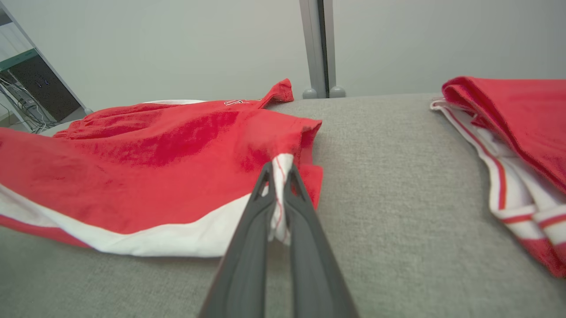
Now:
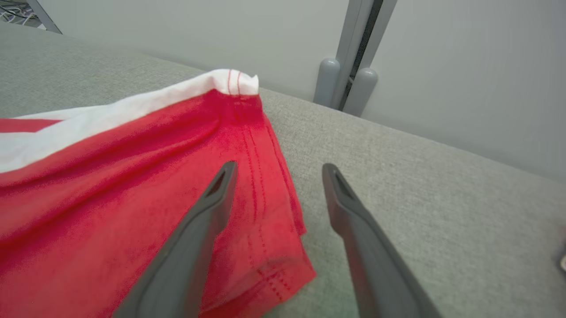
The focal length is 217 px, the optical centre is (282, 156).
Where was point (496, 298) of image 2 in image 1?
[427, 119]
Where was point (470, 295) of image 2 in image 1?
[409, 121]
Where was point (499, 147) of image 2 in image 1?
hidden
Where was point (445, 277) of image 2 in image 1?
[392, 119]
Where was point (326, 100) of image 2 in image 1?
hidden
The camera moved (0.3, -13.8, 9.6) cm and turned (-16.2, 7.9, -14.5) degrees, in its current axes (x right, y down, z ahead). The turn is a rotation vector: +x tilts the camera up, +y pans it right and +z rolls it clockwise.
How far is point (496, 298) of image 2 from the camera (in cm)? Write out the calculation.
In image 1: (427, 119)
Lens distortion: too large to triangulate
Depth by eye ≈ 11.0 cm
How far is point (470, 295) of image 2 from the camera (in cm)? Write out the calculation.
In image 1: (409, 121)
Lens distortion: too large to triangulate
Depth by eye ≈ 11.0 cm
